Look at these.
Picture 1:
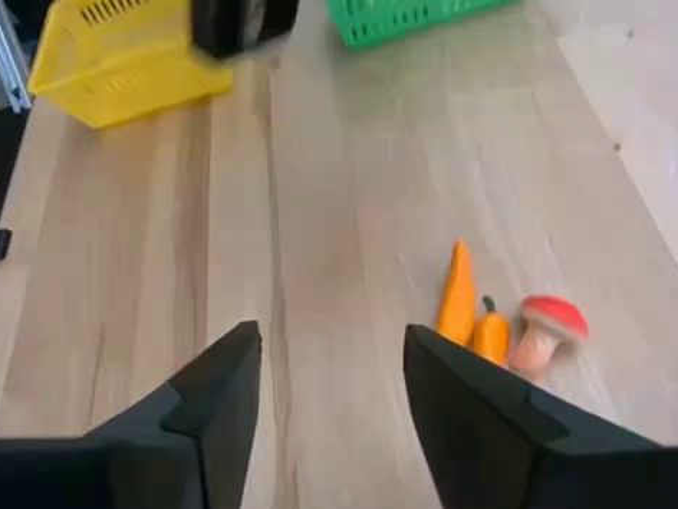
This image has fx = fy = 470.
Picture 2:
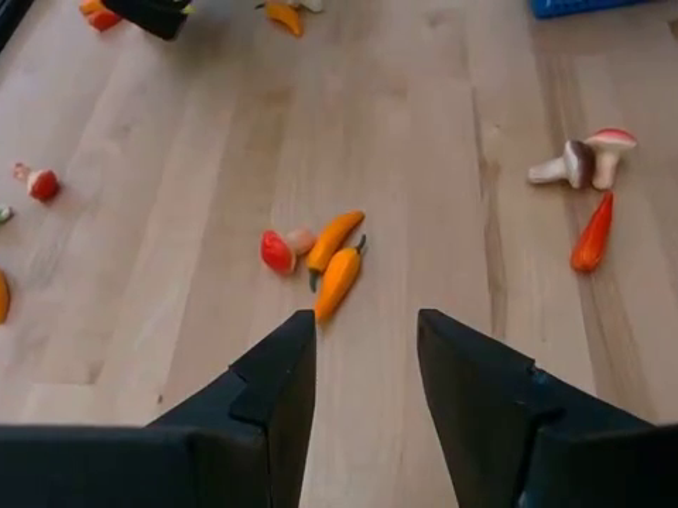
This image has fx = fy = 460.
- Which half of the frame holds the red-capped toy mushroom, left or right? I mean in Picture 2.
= left
